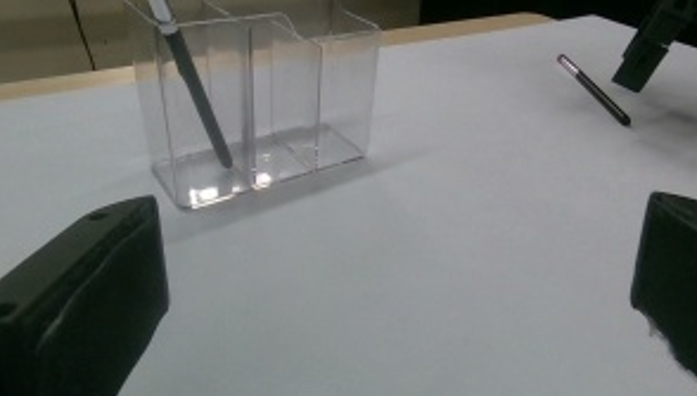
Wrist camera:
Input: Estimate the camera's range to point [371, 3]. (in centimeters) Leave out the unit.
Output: 183.9
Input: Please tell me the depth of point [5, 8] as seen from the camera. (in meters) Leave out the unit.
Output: 1.204
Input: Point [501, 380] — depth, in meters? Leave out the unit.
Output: 0.204
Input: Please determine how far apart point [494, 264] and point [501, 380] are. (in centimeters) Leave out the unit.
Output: 7.0
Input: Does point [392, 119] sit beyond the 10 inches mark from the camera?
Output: Yes.
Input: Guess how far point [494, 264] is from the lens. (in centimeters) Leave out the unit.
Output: 26.1
